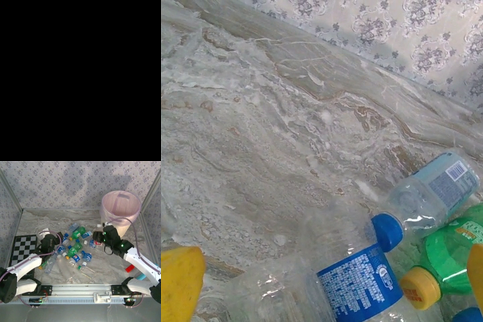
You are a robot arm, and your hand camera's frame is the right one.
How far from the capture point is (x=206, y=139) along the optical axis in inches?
10.59

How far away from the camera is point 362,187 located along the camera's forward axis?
298 millimetres

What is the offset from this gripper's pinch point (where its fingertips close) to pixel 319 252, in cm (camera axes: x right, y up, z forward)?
(-0.7, -3.4, 10.7)

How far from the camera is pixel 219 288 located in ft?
0.661

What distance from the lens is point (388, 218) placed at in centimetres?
23.3

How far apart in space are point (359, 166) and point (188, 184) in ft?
0.600

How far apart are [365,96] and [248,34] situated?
194 millimetres

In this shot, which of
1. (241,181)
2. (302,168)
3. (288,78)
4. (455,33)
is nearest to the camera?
(241,181)

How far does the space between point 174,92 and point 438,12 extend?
0.394m

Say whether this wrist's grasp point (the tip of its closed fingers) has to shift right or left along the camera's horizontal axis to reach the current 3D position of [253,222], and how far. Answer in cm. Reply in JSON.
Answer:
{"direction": "left", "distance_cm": 6.5}

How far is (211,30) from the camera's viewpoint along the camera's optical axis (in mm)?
365

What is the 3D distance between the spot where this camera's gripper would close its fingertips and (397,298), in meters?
0.119

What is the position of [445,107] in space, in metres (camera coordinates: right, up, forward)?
(0.216, 0.095, 0.454)

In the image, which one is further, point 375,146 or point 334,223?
point 375,146

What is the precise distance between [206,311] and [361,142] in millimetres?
238

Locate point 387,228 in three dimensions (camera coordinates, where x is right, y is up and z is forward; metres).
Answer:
(0.057, -0.059, 0.227)

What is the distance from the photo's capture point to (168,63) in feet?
1.007

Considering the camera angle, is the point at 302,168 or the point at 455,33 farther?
the point at 455,33

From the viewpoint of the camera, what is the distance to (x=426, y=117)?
0.416 m

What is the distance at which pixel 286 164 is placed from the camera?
283 mm

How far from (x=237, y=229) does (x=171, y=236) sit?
0.163 feet

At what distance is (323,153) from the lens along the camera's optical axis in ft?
1.009

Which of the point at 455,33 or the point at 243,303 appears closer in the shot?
the point at 243,303

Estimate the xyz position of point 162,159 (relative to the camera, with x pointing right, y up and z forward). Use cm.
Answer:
(-14.5, 0.2, 24.3)

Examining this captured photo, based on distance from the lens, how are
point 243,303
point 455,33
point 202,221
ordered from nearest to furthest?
point 243,303 < point 202,221 < point 455,33

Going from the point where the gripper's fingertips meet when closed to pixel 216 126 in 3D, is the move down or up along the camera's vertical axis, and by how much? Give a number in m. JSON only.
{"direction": "up", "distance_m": 0.072}

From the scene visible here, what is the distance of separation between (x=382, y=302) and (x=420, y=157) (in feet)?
0.752
